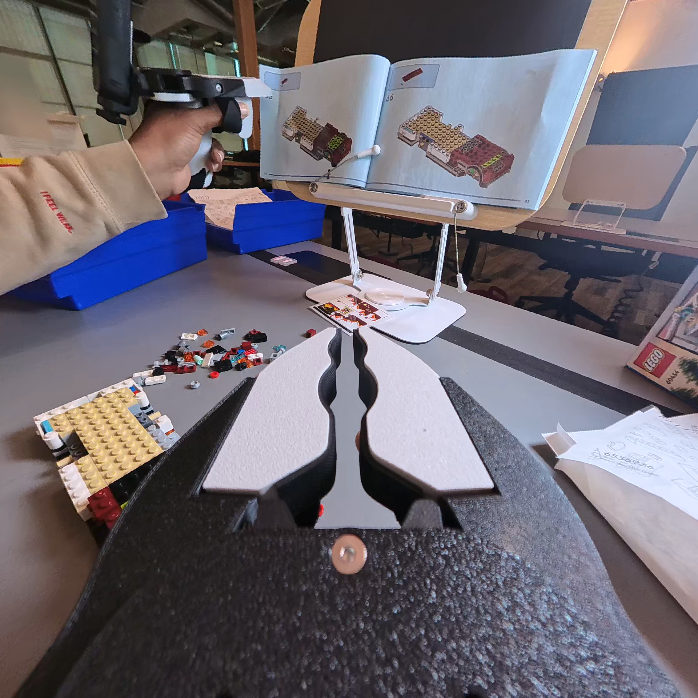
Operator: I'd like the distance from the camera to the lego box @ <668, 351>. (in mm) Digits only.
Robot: 318
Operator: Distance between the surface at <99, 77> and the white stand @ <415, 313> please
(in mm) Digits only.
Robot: 419
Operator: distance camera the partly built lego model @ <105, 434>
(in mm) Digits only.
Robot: 207
